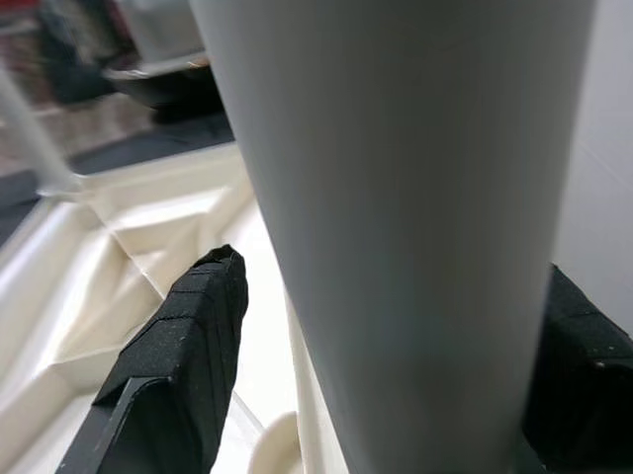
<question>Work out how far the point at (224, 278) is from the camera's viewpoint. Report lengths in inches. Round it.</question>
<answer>3 in</answer>
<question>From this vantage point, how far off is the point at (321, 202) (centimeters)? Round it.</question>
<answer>4 cm</answer>
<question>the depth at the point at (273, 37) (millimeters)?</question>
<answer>35 mm</answer>
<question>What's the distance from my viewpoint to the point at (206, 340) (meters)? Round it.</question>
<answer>0.07 m</answer>
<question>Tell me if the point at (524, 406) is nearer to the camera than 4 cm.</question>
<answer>no</answer>
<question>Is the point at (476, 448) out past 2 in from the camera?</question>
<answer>yes</answer>
